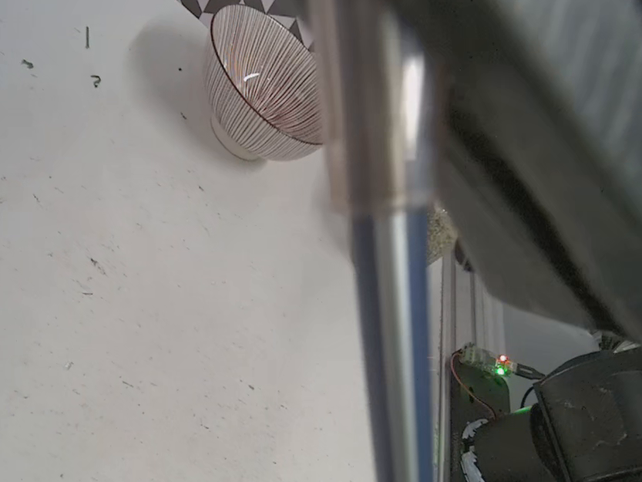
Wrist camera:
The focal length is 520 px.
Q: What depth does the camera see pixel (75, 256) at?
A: The camera is 27.8 centimetres from pixel (75, 256).
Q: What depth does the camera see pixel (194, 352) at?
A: The camera is 29.9 centimetres from pixel (194, 352).
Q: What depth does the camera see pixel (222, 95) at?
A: The camera is 36.6 centimetres from pixel (222, 95).
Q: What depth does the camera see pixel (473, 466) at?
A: The camera is 39.4 centimetres from pixel (473, 466).
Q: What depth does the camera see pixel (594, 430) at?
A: The camera is 33.3 centimetres from pixel (594, 430).
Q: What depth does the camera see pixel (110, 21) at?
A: The camera is 39.9 centimetres from pixel (110, 21).
